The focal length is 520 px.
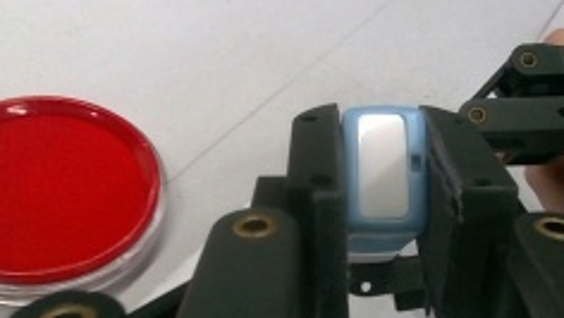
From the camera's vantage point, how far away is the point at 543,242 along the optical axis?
7.1 cm

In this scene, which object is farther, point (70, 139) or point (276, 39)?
point (276, 39)

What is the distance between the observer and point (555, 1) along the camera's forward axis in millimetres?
404

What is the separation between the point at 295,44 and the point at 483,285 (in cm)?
22.0

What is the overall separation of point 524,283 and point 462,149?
2.9 centimetres

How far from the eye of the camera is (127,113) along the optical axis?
230 mm

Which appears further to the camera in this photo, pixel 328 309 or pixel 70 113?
pixel 70 113

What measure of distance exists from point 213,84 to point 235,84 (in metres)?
0.010

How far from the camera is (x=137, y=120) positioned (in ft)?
0.752

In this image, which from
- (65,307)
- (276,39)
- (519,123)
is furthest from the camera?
(276,39)

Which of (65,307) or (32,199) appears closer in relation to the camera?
(65,307)

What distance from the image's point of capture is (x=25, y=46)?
0.787ft

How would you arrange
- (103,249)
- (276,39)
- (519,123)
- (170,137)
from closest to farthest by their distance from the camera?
1. (519,123)
2. (103,249)
3. (170,137)
4. (276,39)

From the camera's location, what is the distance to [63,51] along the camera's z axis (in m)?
0.243

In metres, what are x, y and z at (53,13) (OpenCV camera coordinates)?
(-0.103, -0.066, 0.257)

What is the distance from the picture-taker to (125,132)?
0.205 metres

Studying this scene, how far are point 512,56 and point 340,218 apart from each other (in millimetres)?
89

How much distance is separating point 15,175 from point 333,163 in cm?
13.8

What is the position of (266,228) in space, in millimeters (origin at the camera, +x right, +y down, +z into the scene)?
(-2, 11, 81)

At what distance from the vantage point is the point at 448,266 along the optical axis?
85mm

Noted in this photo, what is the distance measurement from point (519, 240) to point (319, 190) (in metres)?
0.032

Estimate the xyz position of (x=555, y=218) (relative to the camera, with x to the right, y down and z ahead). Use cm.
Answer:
(4.3, 0.9, 7.6)

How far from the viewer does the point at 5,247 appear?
0.170 meters
